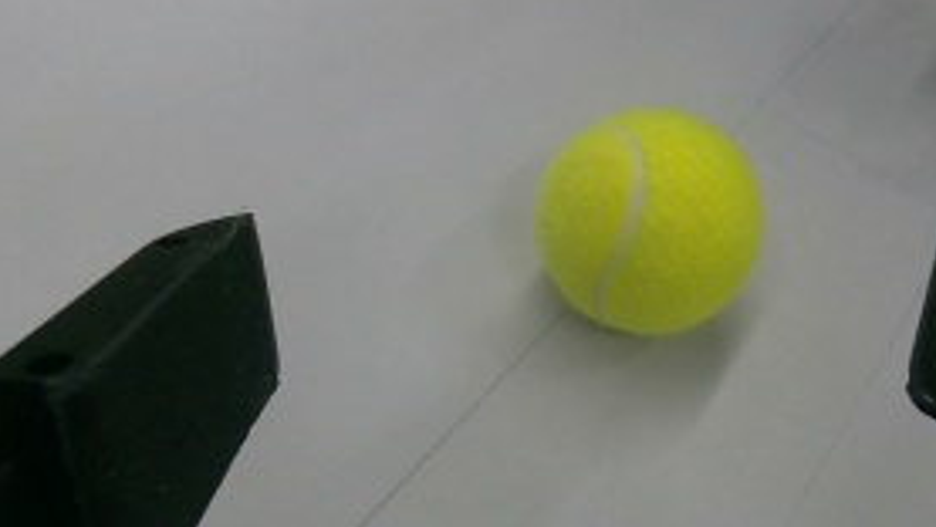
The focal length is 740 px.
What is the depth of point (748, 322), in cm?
24.7
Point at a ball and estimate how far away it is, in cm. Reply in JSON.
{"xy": [650, 221], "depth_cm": 19.0}
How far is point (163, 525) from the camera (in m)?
0.073
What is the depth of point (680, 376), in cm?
23.2
